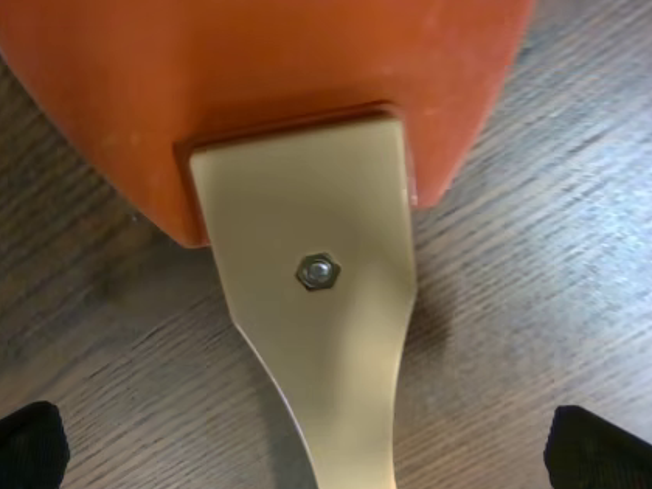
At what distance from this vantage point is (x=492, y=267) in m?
0.110

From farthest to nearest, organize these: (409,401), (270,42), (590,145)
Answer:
(409,401), (590,145), (270,42)

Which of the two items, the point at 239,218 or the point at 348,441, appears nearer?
the point at 239,218

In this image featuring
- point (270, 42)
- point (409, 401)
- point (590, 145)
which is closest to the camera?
point (270, 42)

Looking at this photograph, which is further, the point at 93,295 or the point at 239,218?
the point at 93,295

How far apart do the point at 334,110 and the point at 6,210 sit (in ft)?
0.224

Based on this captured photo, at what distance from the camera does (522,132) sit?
99 millimetres

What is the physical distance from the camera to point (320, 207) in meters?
0.084

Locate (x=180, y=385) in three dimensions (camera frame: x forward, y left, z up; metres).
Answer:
(0.116, 0.034, -0.033)

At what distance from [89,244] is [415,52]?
0.073 m

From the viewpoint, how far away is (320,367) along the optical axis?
0.319ft

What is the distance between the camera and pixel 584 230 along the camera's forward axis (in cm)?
10.8

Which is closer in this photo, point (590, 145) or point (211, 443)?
point (590, 145)

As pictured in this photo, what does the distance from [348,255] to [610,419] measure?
0.295 feet

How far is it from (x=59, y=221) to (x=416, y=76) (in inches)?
2.89

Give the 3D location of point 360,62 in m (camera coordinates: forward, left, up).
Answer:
(0.080, -0.005, 0.029)

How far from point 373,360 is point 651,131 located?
7.1 centimetres

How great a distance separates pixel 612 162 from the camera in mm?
103

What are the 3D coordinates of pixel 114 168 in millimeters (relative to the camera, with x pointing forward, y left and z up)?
(83, 36, 13)

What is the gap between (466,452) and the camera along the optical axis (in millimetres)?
130

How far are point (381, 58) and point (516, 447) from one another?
104 mm

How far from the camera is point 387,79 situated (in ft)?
0.266

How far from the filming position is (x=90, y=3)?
0.073 m
